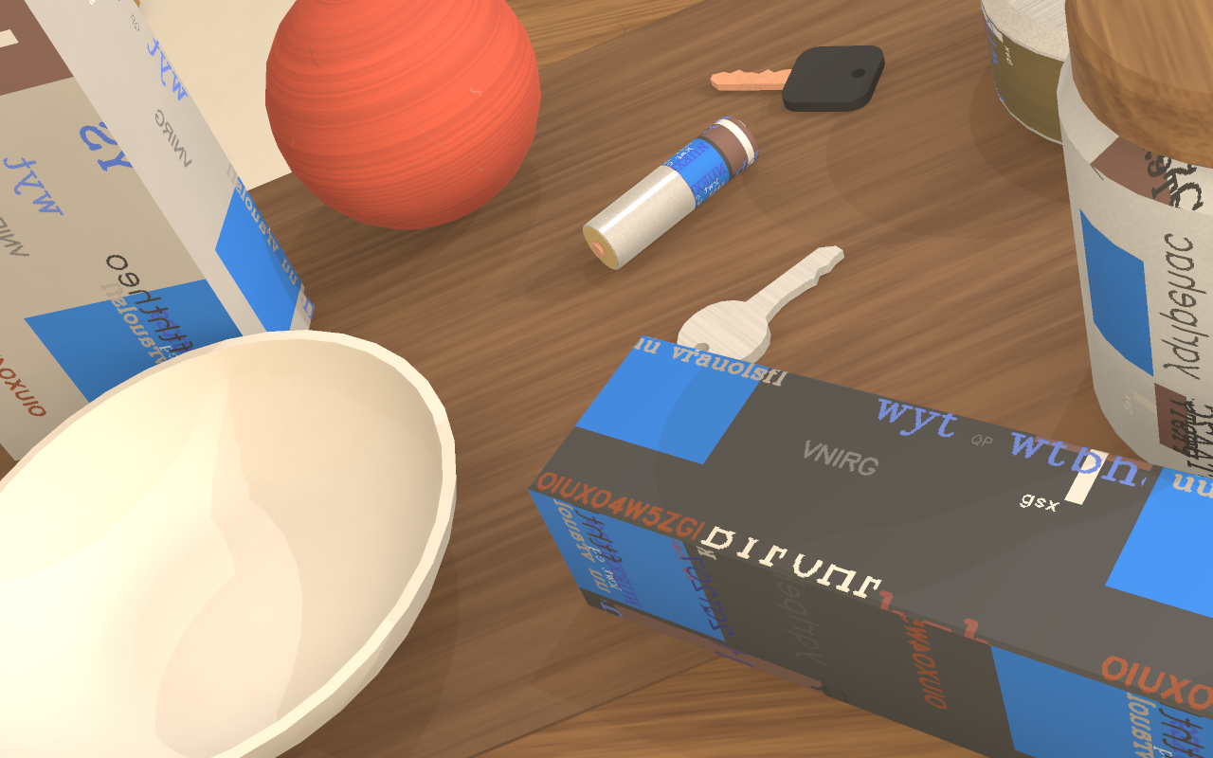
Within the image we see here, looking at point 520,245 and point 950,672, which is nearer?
point 950,672

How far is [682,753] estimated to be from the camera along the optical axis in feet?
0.999

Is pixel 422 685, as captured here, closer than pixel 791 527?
No

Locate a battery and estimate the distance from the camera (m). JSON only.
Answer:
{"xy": [671, 191], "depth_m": 0.404}

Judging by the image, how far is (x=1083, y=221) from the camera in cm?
28.3

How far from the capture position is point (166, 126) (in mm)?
371

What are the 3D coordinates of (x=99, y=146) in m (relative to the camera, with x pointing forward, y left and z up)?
(0.349, 0.112, 0.051)

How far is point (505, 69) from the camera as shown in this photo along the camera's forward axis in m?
0.404

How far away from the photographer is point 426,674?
33.5 centimetres

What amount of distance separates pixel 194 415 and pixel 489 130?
0.337 feet

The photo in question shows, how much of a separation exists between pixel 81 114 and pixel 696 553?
0.167m

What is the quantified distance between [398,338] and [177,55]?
7.537 ft

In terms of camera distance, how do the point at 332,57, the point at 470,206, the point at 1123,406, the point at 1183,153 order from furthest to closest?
the point at 470,206
the point at 332,57
the point at 1123,406
the point at 1183,153

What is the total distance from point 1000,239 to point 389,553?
160 mm

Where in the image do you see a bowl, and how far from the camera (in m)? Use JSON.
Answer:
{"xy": [220, 550], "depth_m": 0.375}

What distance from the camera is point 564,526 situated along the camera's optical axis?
31.1 cm

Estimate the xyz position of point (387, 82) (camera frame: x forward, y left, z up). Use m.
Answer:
(0.390, 0.054, 0.073)

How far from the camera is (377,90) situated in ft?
1.282

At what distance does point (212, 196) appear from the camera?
38.8cm
